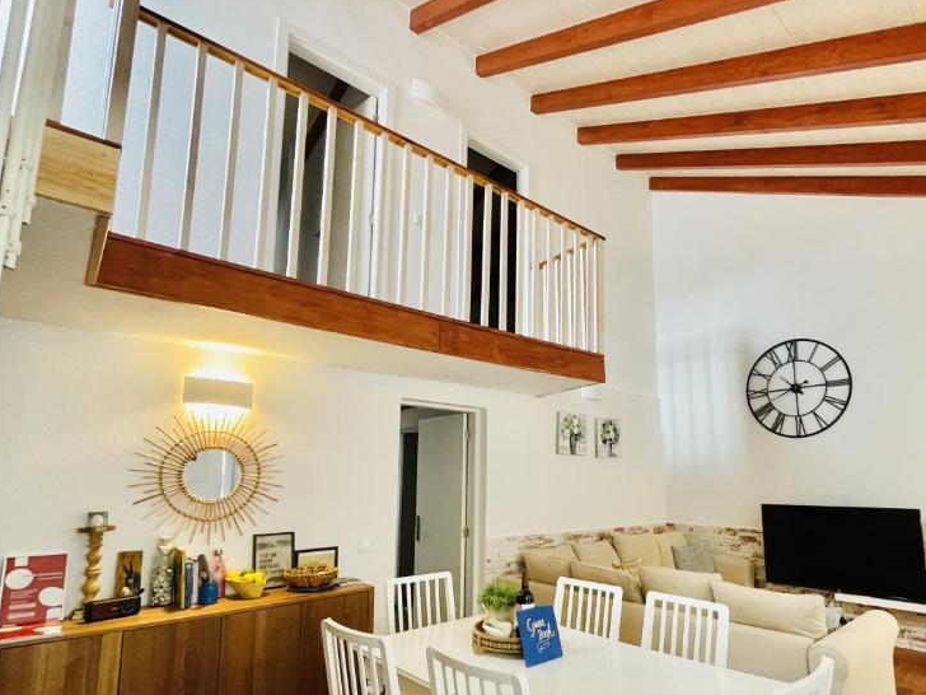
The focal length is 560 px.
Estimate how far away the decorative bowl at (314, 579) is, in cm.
340.6
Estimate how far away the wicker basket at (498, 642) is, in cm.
248.6
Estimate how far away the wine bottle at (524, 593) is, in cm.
263.5
